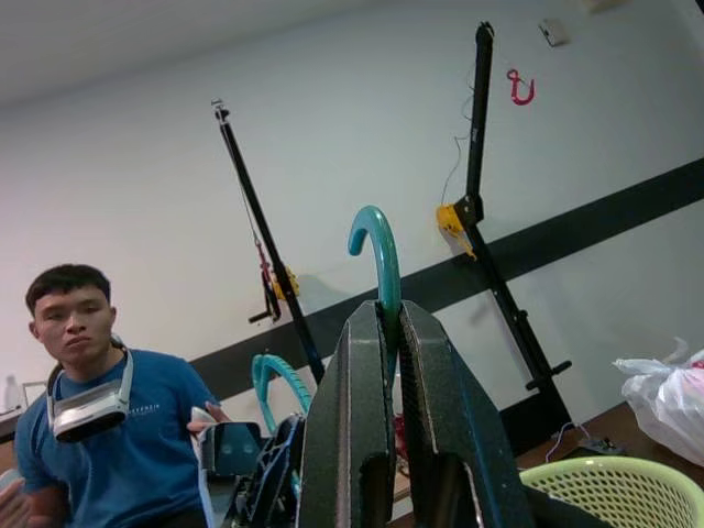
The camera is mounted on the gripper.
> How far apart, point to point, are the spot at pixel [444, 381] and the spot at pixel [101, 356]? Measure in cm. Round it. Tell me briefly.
Around 122cm.
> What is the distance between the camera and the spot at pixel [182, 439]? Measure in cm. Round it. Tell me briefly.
Around 114cm.
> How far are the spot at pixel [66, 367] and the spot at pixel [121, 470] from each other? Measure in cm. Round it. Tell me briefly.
28cm
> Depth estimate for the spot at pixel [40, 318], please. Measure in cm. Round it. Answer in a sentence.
It's 105cm away.
